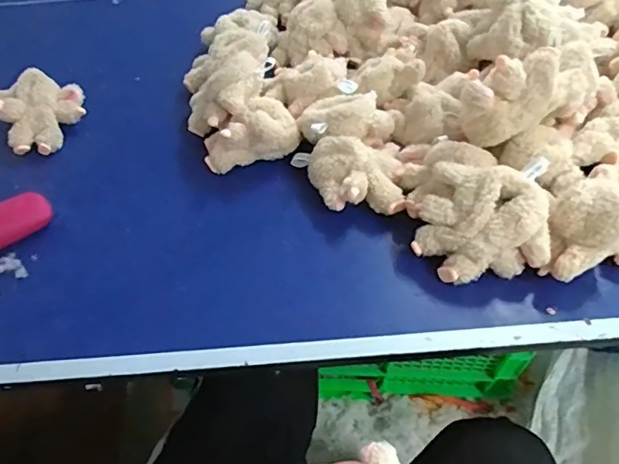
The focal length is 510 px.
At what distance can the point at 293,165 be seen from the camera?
2.015ft

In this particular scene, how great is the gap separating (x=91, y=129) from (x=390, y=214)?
40.6cm

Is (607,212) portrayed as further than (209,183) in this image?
No

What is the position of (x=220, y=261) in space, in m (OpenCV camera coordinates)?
(-0.095, 0.032, 0.524)

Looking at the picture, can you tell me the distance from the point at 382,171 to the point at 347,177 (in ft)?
0.13

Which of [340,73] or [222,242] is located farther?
[340,73]

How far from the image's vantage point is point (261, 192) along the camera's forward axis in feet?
1.92

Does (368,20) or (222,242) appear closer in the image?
(222,242)

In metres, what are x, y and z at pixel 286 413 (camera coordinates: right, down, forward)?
(-0.028, 0.212, 0.587)

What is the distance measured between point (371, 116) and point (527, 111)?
15.5cm

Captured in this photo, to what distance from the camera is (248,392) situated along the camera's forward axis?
1.799 feet

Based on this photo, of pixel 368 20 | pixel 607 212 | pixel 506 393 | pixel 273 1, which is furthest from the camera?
pixel 506 393

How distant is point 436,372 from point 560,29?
588 millimetres

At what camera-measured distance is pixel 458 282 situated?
0.52 metres

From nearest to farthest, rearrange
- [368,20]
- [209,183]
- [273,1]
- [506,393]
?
[209,183]
[368,20]
[273,1]
[506,393]

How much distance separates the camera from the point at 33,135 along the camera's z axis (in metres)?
0.61

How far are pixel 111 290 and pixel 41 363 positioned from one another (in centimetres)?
9.3

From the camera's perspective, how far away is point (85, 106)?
2.148 ft

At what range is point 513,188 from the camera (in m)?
0.50

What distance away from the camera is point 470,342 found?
48.3 centimetres

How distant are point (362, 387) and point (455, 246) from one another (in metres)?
0.54

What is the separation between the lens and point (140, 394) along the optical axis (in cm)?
68.8

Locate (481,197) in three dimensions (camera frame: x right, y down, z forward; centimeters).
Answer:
(15.7, -3.2, 49.8)
